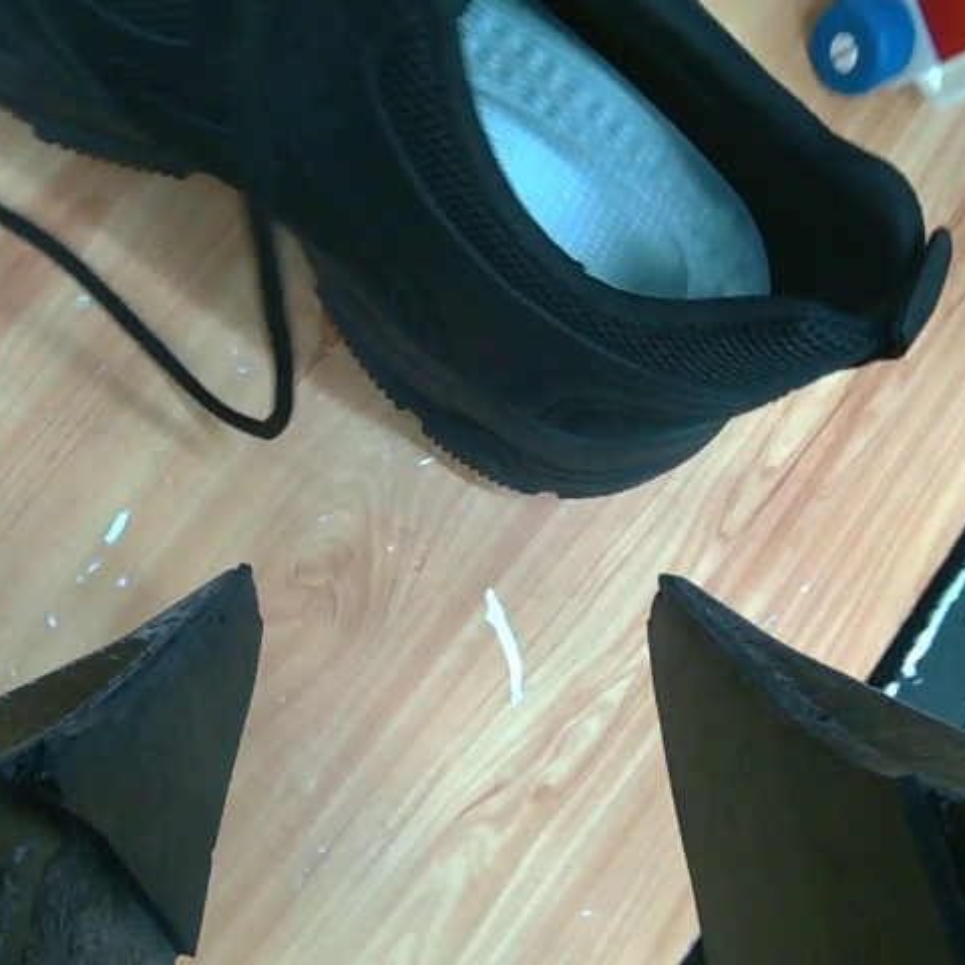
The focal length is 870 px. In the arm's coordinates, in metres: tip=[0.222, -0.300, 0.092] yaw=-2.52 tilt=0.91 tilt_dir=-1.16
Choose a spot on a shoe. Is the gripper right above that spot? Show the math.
Shoe: at (525, 330)
Going straight down, the gripper lands at: (370, 553)
Error right in the image ≈ 0.012 m
Error up in the image ≈ 0.046 m
Image right, in the arm's axes = (cos(yaw), sin(yaw)) = (cos(-2.52), sin(-2.52)) = (-0.813, -0.582)
Image up, in the arm's axes = (-sin(yaw), cos(yaw)) = (0.582, -0.813)
Move = error right × image right + error up × image up = 0.012 × (-0.813, -0.582) + 0.046 × (0.582, -0.813) = (0.017, -0.044) m
Goal = tip + move = (0.222, -0.300) + (0.017, -0.044) = (0.239, -0.344) m
Length of the move = √(0.017² + (-0.044)²) = 0.047 m
Lined up (within 0.02 m)? 0.047 ≥ 0.02, so no
